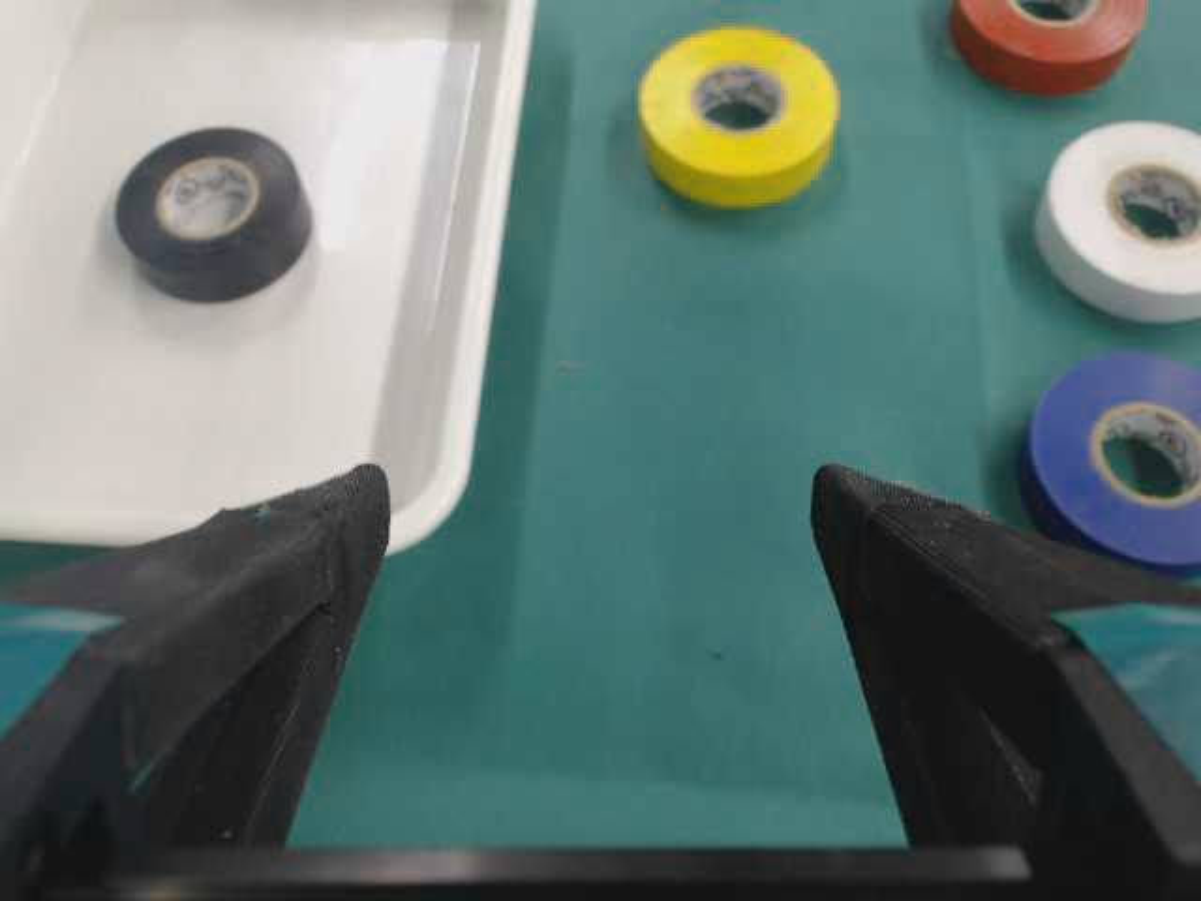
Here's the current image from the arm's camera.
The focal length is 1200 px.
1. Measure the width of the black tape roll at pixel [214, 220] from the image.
6cm
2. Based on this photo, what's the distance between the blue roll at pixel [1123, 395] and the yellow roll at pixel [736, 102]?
19cm
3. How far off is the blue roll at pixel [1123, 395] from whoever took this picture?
39cm
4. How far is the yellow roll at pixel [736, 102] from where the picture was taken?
47cm
